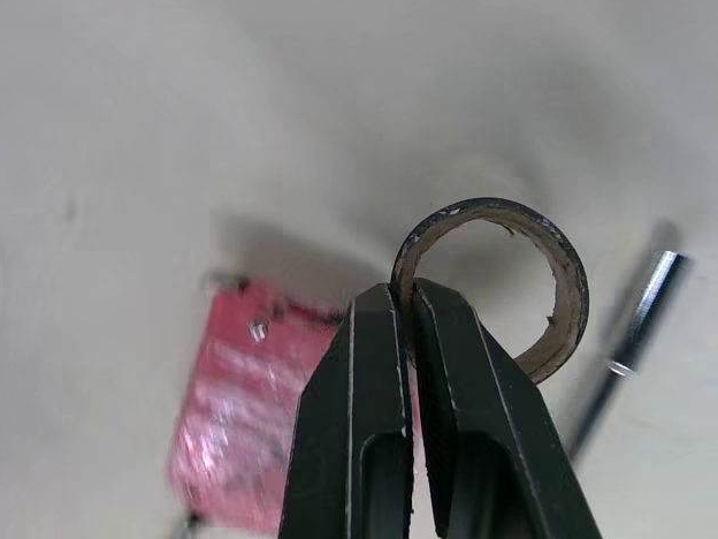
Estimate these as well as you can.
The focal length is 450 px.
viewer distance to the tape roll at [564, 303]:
92 millimetres
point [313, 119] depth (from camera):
109 millimetres
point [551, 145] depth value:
110 millimetres
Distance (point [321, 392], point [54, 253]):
90 millimetres
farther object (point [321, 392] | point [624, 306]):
point [624, 306]
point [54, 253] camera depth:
114 millimetres
